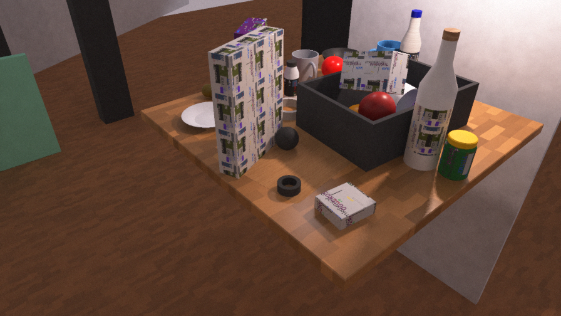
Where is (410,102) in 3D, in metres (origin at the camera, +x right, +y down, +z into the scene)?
(0.348, -0.148, 1.051)

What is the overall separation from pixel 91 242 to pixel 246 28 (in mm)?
1344

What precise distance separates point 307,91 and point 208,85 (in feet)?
1.171

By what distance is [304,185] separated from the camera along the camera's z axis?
83.4 centimetres

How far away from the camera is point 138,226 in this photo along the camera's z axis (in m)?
1.953

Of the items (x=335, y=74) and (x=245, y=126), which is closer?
(x=245, y=126)

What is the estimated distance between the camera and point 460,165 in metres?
0.821

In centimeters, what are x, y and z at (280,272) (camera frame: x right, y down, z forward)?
(-0.1, 50.1, 172.0)

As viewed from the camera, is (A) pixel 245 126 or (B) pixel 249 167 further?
(B) pixel 249 167

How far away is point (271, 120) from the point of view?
913 mm

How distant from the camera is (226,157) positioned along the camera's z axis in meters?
0.835

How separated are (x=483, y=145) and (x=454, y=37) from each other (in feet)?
1.150

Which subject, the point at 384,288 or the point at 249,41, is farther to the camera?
the point at 384,288

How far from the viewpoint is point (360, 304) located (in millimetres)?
1588

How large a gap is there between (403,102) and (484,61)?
1.218 ft

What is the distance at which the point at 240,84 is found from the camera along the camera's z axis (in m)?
0.753

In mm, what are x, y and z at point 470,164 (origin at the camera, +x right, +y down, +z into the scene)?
(400, 14, 826)

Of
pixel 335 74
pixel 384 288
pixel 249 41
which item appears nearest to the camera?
pixel 249 41

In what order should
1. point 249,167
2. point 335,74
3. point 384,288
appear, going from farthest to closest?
point 384,288
point 335,74
point 249,167

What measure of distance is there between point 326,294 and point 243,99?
3.676 ft

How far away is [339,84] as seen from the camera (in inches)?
41.67

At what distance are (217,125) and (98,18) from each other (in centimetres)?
212.5

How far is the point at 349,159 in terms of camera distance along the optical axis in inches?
35.76
